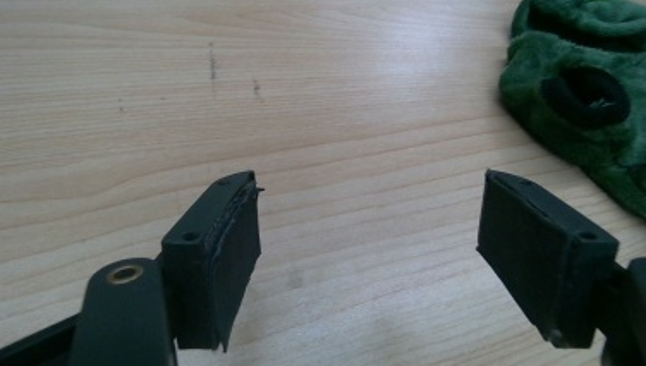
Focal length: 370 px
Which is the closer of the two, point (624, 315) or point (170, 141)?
The nearer one is point (624, 315).
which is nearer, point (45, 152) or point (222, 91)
That would be point (45, 152).
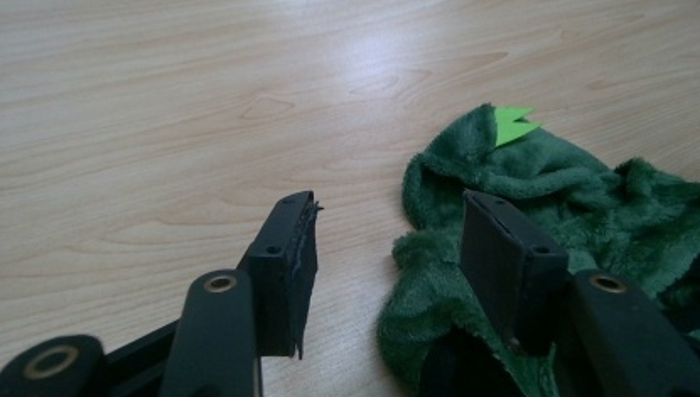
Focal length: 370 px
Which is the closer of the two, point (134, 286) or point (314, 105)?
The nearer one is point (134, 286).
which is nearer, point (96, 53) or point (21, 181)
That would be point (21, 181).
